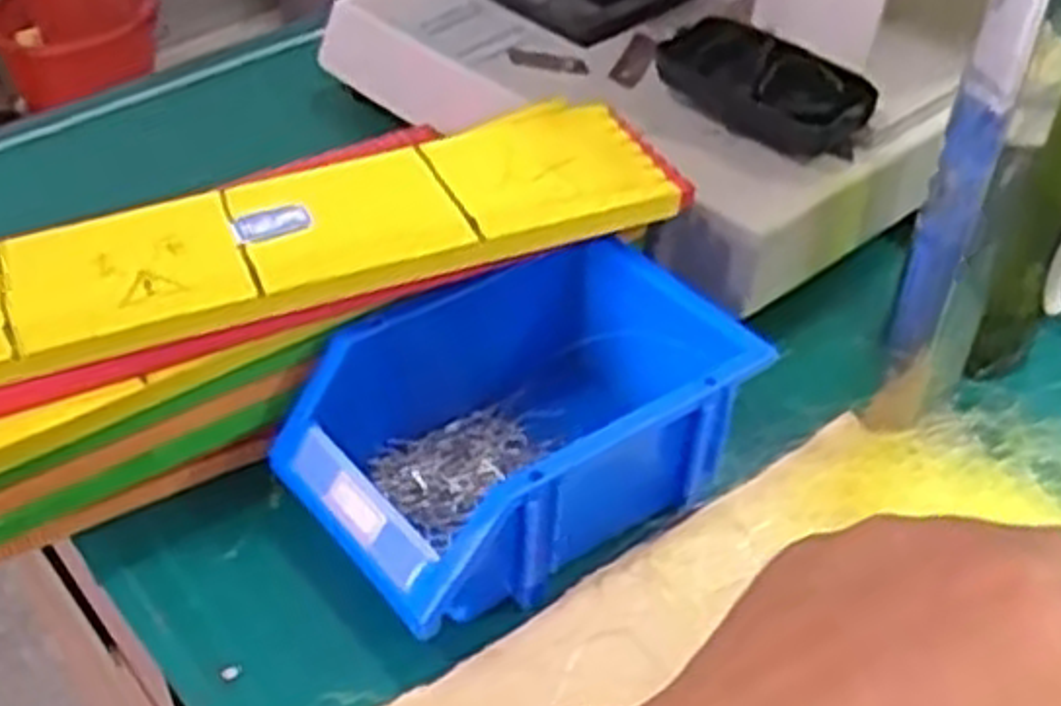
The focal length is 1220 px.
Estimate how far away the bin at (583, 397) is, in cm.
53.3
